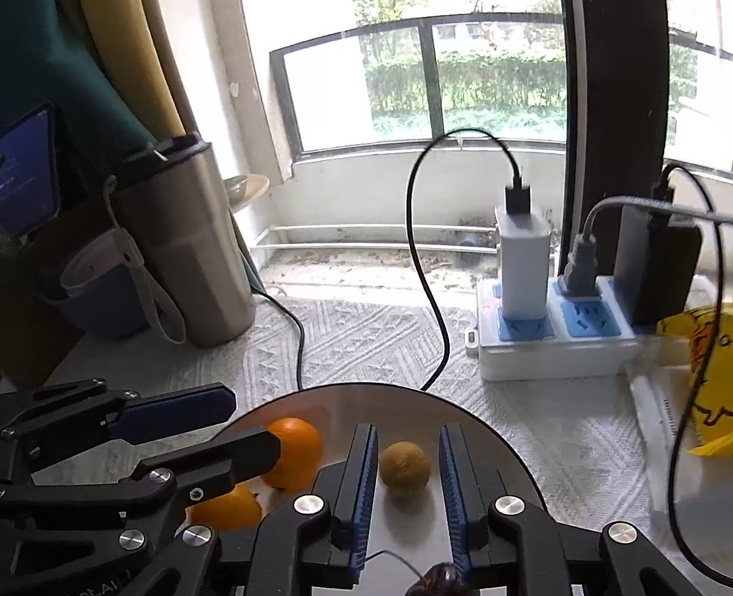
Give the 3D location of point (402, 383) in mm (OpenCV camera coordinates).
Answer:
(22, 52, 224)

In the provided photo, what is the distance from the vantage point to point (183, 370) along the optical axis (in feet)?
0.903

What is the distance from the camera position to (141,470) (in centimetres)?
9.2

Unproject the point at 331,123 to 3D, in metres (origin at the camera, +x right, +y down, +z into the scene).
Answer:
(-0.194, -0.889, 1.748)

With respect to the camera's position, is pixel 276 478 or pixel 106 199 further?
pixel 106 199

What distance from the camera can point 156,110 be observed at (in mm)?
255

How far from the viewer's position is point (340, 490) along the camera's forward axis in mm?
82

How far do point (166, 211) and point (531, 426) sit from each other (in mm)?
261

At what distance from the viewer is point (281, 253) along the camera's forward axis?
208.0cm

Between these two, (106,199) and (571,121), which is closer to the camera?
(106,199)

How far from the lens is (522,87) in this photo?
1360mm

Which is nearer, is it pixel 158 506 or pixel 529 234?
pixel 158 506

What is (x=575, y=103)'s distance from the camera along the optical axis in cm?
23.5

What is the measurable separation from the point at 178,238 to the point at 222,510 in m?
0.179

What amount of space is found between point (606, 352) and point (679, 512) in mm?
101

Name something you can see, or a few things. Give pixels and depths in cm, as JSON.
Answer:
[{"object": "oranges", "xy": [292, 452], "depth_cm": 15.9}, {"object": "cherry", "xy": [441, 595], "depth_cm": 9.7}, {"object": "brown fruit", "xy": [405, 464], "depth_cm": 15.0}]

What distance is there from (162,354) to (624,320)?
36.0cm

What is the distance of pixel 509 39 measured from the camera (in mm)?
1235
